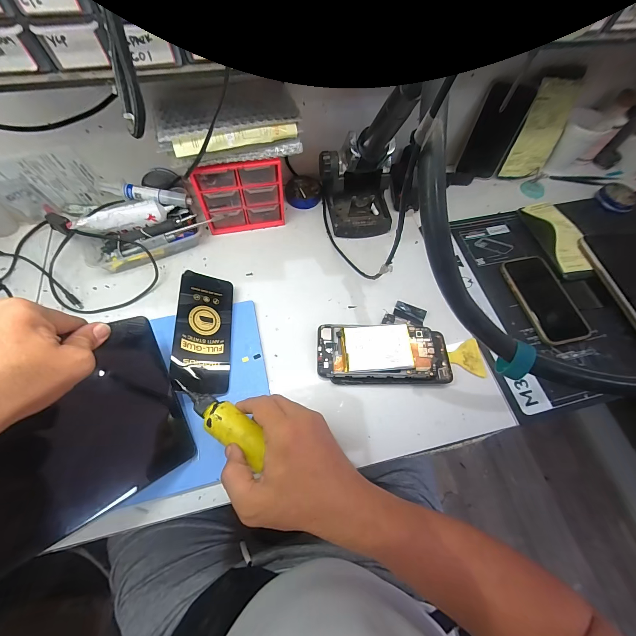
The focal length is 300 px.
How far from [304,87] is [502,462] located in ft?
4.135

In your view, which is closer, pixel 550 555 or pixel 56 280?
pixel 56 280

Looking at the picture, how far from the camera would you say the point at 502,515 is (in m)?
0.983

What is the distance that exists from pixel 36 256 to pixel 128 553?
1.562 ft

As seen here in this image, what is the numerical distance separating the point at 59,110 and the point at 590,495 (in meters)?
1.685

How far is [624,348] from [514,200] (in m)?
0.309

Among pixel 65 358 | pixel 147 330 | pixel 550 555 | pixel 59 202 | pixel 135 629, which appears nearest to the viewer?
pixel 65 358

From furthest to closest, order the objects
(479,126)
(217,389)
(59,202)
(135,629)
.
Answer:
1. (479,126)
2. (59,202)
3. (135,629)
4. (217,389)

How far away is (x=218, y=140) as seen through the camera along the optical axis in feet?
1.162

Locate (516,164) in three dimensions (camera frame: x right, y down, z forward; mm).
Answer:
(377, -292, 562)

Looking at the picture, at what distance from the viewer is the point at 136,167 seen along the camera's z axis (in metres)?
0.459

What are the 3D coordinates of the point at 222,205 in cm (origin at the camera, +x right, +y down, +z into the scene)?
(-14.9, -17.5, 46.0)

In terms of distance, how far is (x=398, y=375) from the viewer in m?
0.386

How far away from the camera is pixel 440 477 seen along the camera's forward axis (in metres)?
1.054

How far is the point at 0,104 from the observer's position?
1.026 feet

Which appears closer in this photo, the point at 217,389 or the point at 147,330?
the point at 147,330

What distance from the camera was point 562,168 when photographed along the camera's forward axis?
60.4 cm

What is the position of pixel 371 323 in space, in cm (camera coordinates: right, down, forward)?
(7.9, 0.8, 43.2)

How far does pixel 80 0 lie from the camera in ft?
0.746

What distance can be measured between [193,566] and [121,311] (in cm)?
39.6

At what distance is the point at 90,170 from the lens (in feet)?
1.468

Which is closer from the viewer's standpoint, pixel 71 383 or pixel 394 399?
pixel 71 383

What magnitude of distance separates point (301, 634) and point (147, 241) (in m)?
0.493
